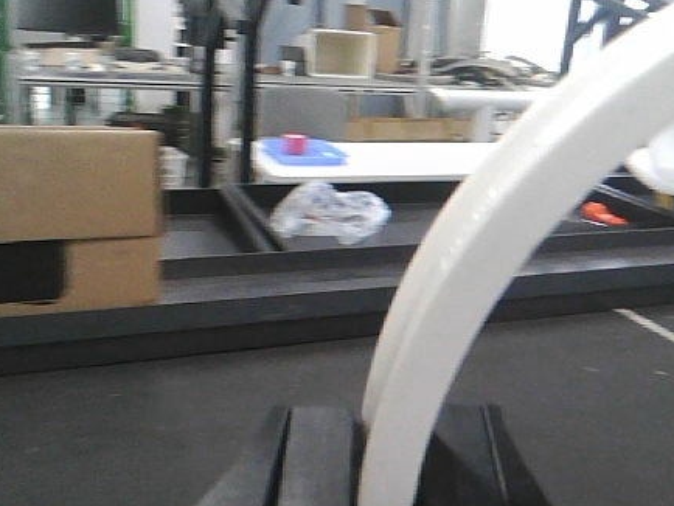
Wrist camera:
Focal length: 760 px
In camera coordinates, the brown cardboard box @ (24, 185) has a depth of 86.4 centimetres.
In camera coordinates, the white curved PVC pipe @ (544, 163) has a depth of 9.5 centimetres.
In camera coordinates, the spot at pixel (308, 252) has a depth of 123.6 centimetres.
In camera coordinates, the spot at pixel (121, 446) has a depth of 79.6 centimetres.
